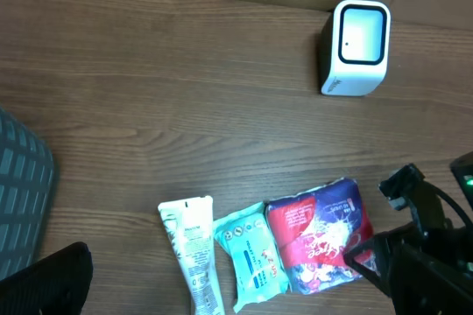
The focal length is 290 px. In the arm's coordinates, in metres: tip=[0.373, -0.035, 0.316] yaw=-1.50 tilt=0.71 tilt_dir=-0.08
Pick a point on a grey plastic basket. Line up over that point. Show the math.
Grey plastic basket: at (5, 171)
Going straight down, the gripper lands at: (207, 235)
Offset right in the image ≈ -0.196 m
Offset up in the image ≈ 0.061 m
Image right, in the arm's axes = (cos(yaw), sin(yaw)) = (cos(-1.50), sin(-1.50)) = (0.071, -0.997)
Image up, in the arm's axes = (-sin(yaw), cos(yaw)) = (0.997, 0.071)
Move = offset right * image right + offset up * image up = -0.196 * (0.071, -0.997) + 0.061 * (0.997, 0.071) = (0.047, 0.200) m
Goal = tip + move = (0.373, -0.035) + (0.047, 0.200) = (0.420, 0.165) m
Length of the move = sqrt(0.047^2 + 0.200^2) = 0.205 m
Already lined up (within 0.02 m)? 0.205 >= 0.02, so no
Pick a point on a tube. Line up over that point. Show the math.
Tube: at (187, 213)
Going straight down, the gripper lands at: (207, 235)
Offset right in the image ≈ -0.028 m
Offset up in the image ≈ 0.028 m
Image right, in the arm's axes = (cos(yaw), sin(yaw)) = (cos(-1.50), sin(-1.50)) = (0.071, -0.997)
Image up, in the arm's axes = (-sin(yaw), cos(yaw)) = (0.997, 0.071)
Move = offset right * image right + offset up * image up = -0.028 * (0.071, -0.997) + 0.028 * (0.997, 0.071) = (0.026, 0.030) m
Goal = tip + move = (0.373, -0.035) + (0.026, 0.030) = (0.399, -0.005) m
Length of the move = sqrt(0.026^2 + 0.030^2) = 0.040 m
Already lined up (within 0.02 m)? 0.040 >= 0.02, so no
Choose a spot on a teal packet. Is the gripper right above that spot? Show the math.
Teal packet: at (243, 235)
Going straight down, the gripper lands at: (207, 235)
Offset right in the image ≈ 0.049 m
Offset up in the image ≈ 0.001 m
Image right, in the arm's axes = (cos(yaw), sin(yaw)) = (cos(-1.50), sin(-1.50)) = (0.071, -0.997)
Image up, in the arm's axes = (-sin(yaw), cos(yaw)) = (0.997, 0.071)
Move = offset right * image right + offset up * image up = 0.049 * (0.071, -0.997) + 0.001 * (0.997, 0.071) = (0.004, -0.049) m
Goal = tip + move = (0.373, -0.035) + (0.004, -0.049) = (0.377, -0.084) m
Length of the move = sqrt(0.004^2 + (-0.049)^2) = 0.049 m
Lined up (within 0.02 m)? 0.049 >= 0.02, so no
